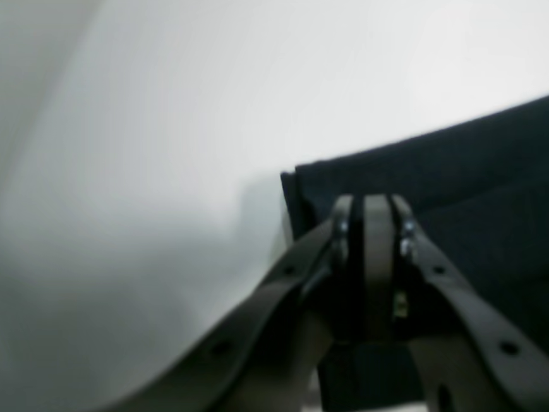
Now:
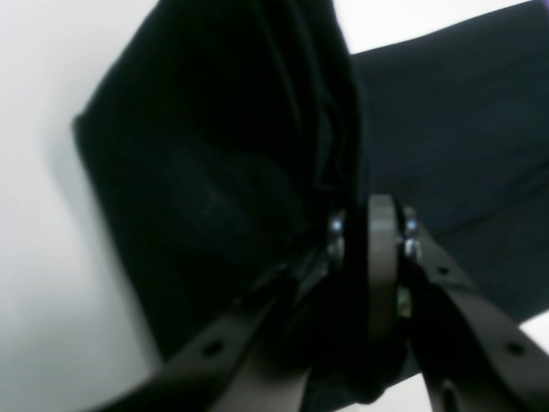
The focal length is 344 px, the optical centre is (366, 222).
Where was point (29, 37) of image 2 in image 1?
out of view
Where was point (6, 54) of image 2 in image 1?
out of view
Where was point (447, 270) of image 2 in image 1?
on the gripper
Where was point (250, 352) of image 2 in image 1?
on the gripper
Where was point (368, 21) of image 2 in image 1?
out of view
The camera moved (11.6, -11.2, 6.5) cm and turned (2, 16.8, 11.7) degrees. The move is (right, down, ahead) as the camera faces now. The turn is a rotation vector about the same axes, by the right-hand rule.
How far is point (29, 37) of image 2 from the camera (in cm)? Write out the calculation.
Match in image 1: out of view, so can't triangulate
Depth by eye ≈ 17.0 cm
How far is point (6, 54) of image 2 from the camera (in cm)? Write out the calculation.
Match in image 1: out of view, so can't triangulate
Depth by eye ≈ 16.7 cm
